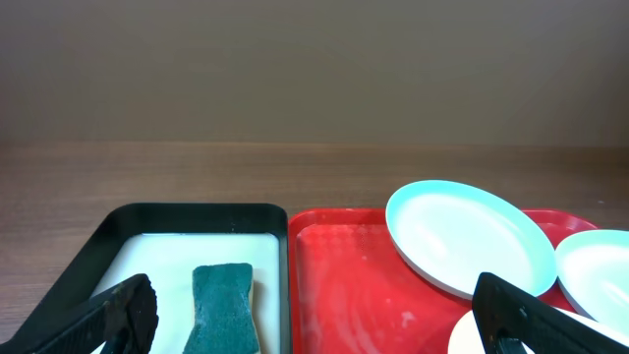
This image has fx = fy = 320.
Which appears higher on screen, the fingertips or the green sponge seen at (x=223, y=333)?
the fingertips
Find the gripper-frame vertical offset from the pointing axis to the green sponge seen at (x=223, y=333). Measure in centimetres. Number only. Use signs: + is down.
+13.3
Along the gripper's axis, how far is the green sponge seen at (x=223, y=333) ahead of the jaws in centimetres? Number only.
8.8
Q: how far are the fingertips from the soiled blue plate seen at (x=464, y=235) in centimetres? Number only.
34.8
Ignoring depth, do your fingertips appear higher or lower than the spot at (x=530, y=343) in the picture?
higher
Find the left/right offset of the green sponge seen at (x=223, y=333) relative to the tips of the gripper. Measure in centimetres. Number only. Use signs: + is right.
-6.6
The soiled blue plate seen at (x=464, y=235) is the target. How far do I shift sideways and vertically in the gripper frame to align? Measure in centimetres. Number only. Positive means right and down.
(+18.3, +16.2)
